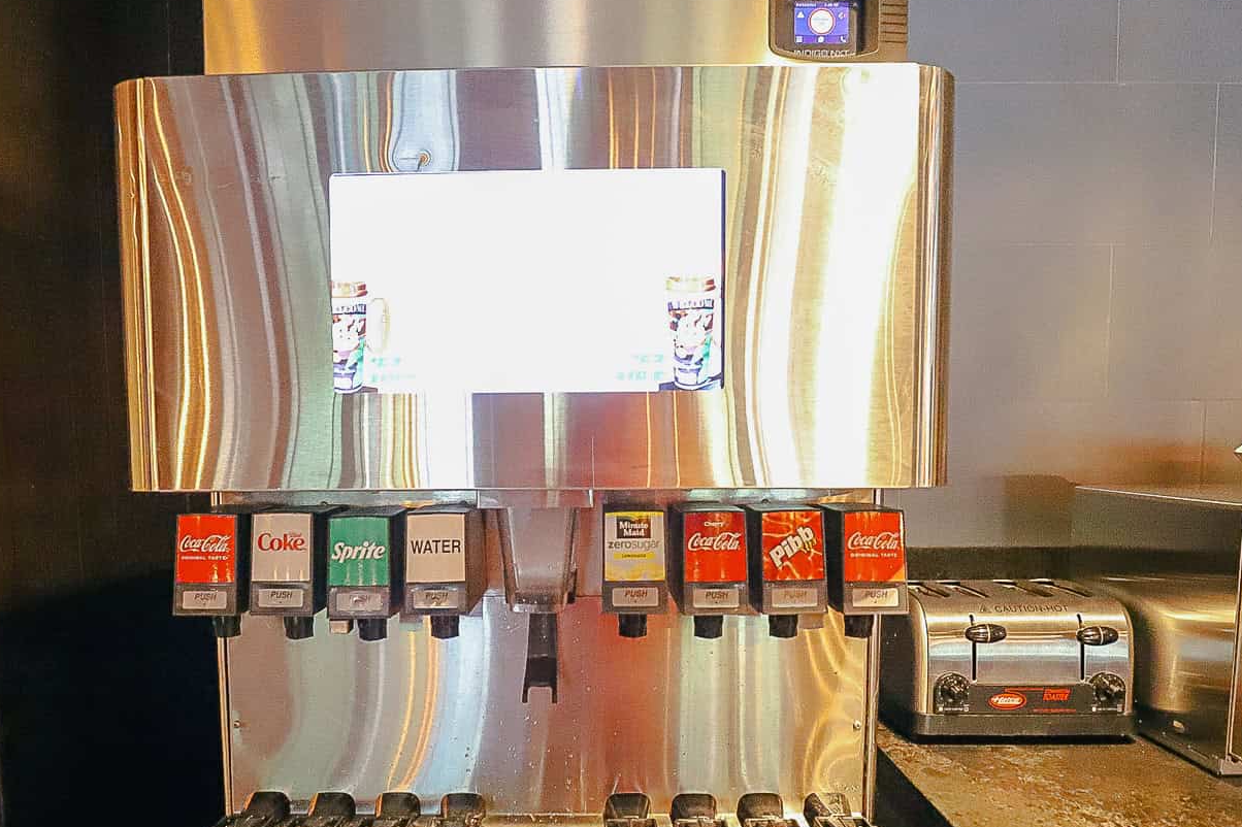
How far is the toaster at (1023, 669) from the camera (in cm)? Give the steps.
Opposite edges: (880, 659), (1134, 659)
Physical size ≈ 33.4 cm
Apparent size = 1134 − 880 = 254 px
Focal length ≈ 950 px
Distance = focal length × physical size ÷ apparent size = 950 × 33.4 ÷ 254 = 124.9 cm
